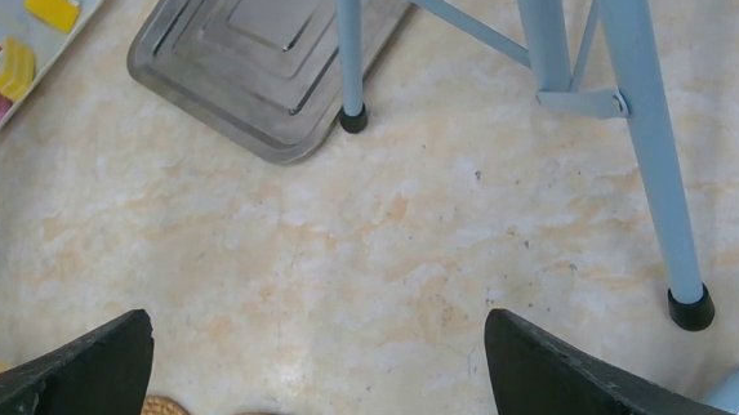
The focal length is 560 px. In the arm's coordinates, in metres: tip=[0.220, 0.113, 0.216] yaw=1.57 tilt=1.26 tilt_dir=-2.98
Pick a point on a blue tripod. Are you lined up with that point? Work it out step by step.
Blue tripod: pixel (635, 103)
Where the gripper would land, going straight down: (481, 390)
Error right in the picture: about 0.090 m
Error up in the picture: about 0.078 m
Picture right, in the arm's axes = (cos(yaw), sin(yaw)) = (cos(1.57), sin(1.57)) = (0.001, 1.000)
Picture up, in the arm's axes = (-sin(yaw), cos(yaw)) = (-1.000, 0.001)
Move = error right * picture right + error up * picture up = 0.090 * (0.001, 1.000) + 0.078 * (-1.000, 0.001) = (-0.078, 0.090) m
New position = tip + move = (0.220, 0.113) + (-0.078, 0.090) = (0.142, 0.203) m
Distance to move = sqrt((-0.078)^2 + 0.090^2) = 0.119 m
Lined up (within 0.02 m)? 0.119 >= 0.02, so no
